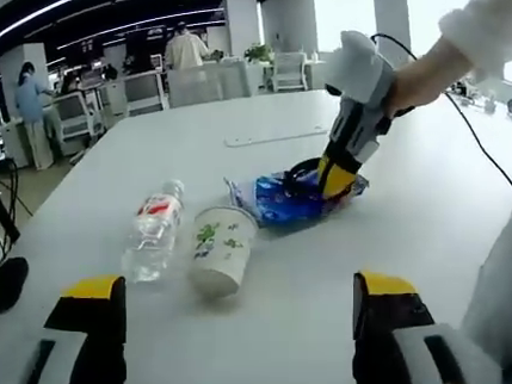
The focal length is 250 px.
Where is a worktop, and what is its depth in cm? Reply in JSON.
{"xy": [351, 241], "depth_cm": 28.4}
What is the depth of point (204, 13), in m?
5.39
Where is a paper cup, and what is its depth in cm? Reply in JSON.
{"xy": [222, 251], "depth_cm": 22.5}
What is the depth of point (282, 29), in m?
5.46
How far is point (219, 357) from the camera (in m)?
0.17
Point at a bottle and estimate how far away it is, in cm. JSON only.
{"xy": [154, 229], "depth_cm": 27.9}
